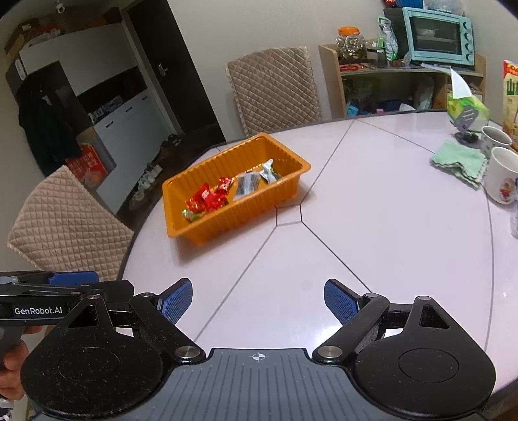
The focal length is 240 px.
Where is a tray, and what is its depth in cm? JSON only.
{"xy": [232, 224], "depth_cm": 44.1}
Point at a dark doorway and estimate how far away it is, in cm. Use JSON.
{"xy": [175, 74], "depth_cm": 254.6}
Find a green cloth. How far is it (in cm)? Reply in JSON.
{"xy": [460, 162], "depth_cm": 34.2}
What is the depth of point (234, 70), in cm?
105.1
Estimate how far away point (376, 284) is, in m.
0.294
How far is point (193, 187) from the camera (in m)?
0.549
